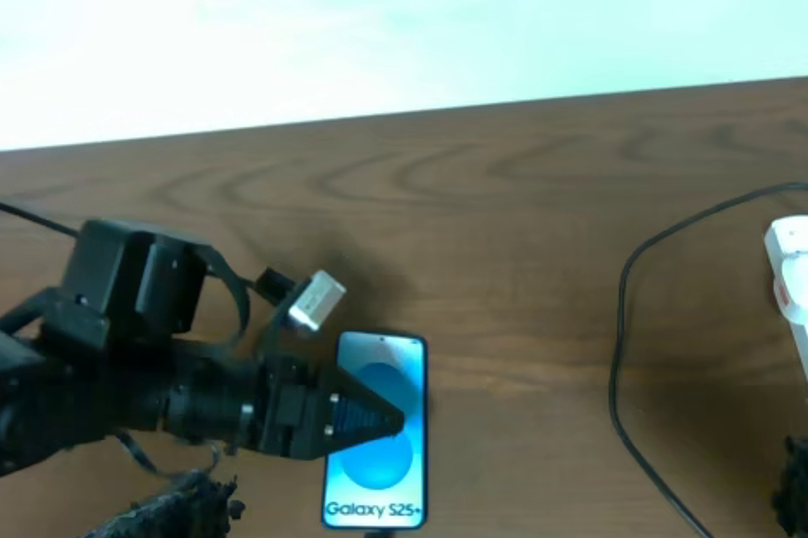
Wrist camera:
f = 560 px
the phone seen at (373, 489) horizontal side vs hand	left
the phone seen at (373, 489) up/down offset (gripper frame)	down by 0.229 meters
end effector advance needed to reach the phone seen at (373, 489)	0.254 meters
